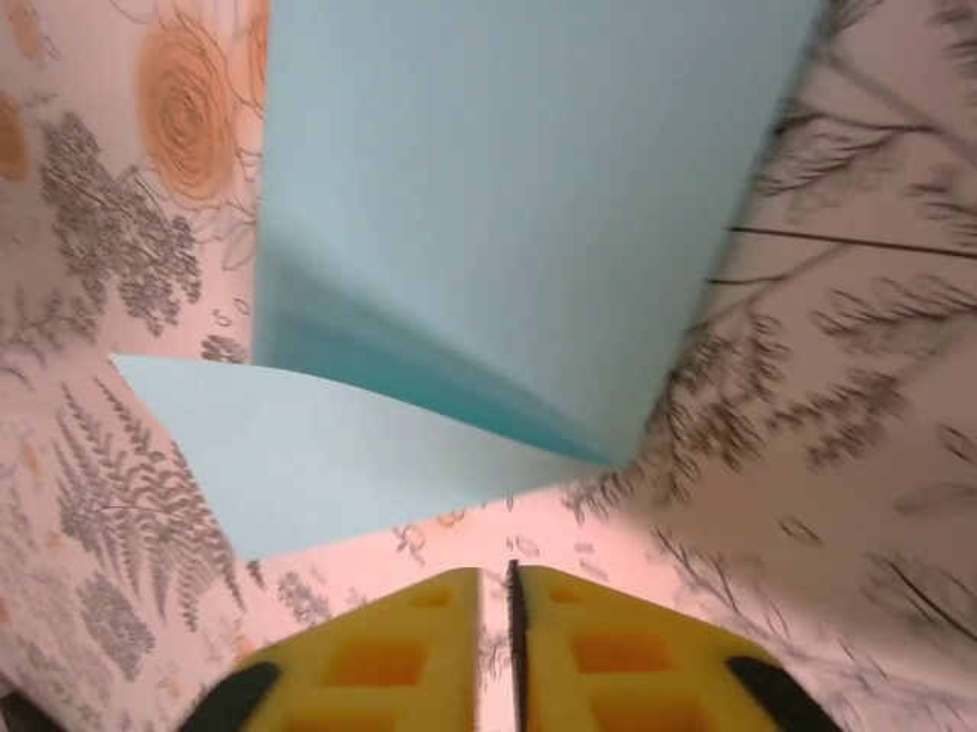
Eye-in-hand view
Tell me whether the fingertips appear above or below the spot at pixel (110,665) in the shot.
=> above
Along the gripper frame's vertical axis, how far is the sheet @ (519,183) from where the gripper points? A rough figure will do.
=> 6 cm up
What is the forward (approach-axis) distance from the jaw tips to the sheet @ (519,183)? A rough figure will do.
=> 3 cm
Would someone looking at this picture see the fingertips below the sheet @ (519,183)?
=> yep
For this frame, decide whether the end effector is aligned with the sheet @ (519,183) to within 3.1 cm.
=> nope
